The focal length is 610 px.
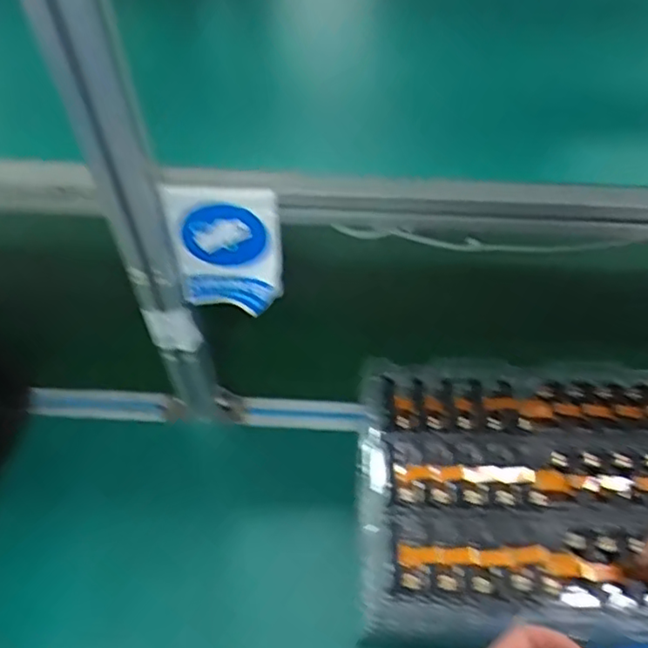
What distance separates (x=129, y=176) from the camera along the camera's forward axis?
1.598 feet

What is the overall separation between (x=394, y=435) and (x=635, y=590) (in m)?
0.273

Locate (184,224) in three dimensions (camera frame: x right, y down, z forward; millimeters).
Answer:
(-132, -94, 577)

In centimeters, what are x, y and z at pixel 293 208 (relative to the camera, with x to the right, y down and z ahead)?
(-2.8, -10.7, 56.7)

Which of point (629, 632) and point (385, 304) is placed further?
point (385, 304)

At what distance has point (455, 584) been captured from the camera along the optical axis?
1.948 ft

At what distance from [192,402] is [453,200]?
17.69 inches

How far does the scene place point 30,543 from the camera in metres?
0.765

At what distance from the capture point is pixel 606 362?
0.721 m

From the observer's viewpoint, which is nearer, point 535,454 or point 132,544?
point 535,454

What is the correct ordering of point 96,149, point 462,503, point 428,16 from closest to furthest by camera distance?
point 96,149, point 462,503, point 428,16

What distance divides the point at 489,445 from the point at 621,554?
0.525 feet

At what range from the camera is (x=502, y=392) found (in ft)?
2.410

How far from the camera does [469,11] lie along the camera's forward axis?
91.4 centimetres

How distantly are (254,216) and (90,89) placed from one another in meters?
0.185

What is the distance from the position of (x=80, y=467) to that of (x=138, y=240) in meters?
0.398

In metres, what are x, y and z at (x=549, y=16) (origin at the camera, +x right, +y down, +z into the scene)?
(0.255, -0.348, 0.694)

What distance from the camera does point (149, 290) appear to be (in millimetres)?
609

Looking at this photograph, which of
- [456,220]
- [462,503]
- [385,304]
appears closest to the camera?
[456,220]

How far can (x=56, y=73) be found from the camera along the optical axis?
1.330ft

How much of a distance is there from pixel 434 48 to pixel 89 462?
37.26 inches

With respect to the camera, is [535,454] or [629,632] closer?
[629,632]

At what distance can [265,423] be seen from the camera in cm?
88.0
